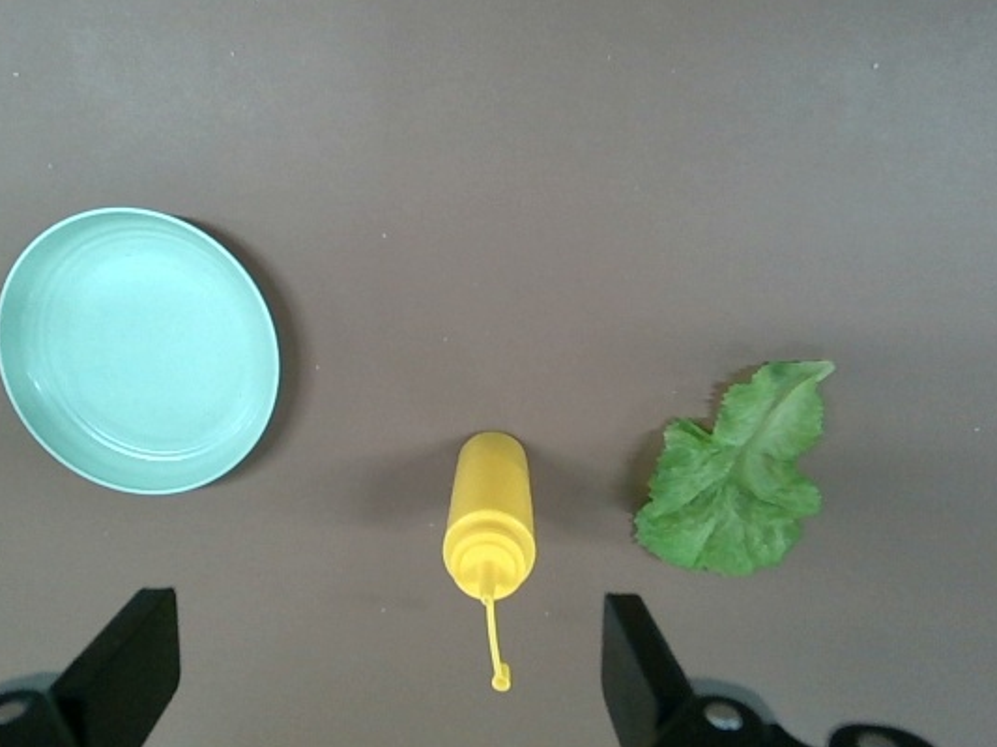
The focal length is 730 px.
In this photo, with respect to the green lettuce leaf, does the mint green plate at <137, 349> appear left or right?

left

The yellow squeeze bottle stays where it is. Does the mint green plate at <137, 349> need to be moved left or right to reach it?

right

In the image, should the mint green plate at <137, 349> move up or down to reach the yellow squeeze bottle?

down

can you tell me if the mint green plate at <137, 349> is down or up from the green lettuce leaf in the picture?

up

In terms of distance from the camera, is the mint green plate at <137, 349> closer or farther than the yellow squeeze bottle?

farther

